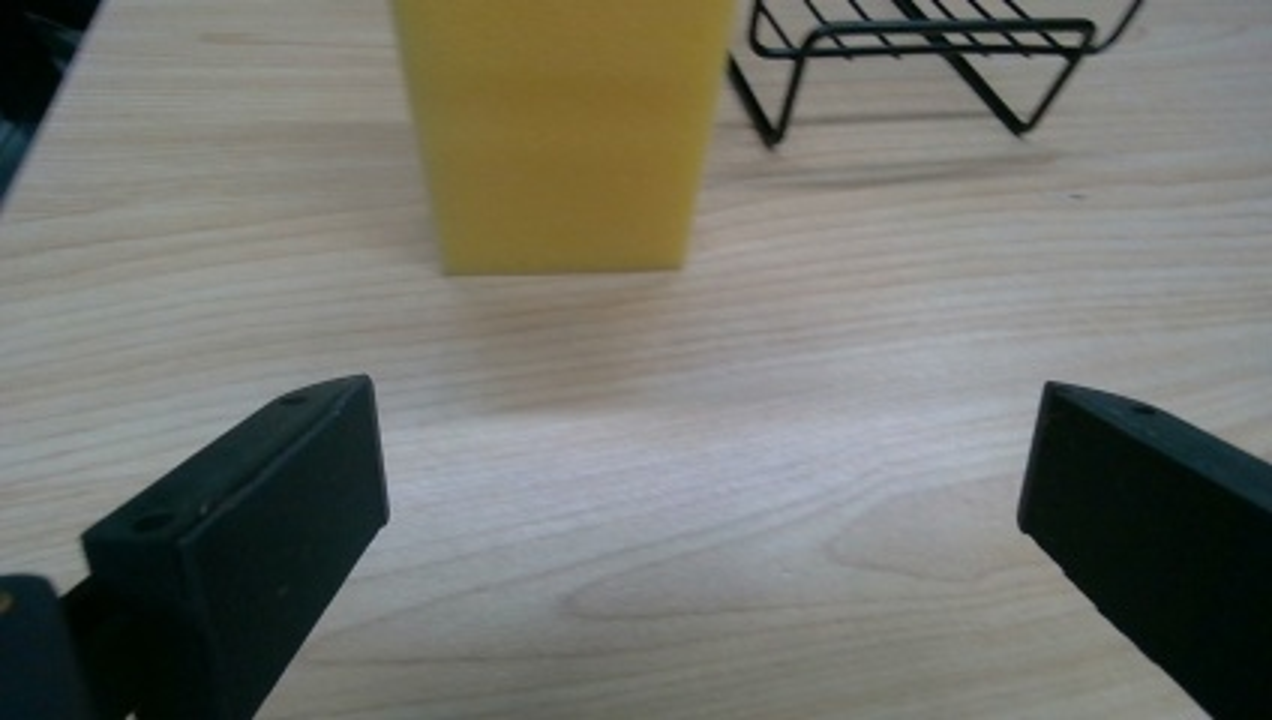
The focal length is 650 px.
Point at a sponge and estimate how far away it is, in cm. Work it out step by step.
Location: (562, 127)
Opposite edges: (418, 138), (709, 138)
Apparent size = 709 - 418 = 291 px
True size ≈ 6.7 cm
Distance from the camera = focal length · true size / apparent size = 650 · 6.7 / 291 = 15.0 cm
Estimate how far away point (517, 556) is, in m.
0.14
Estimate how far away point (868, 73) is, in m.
0.27
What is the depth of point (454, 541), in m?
0.14
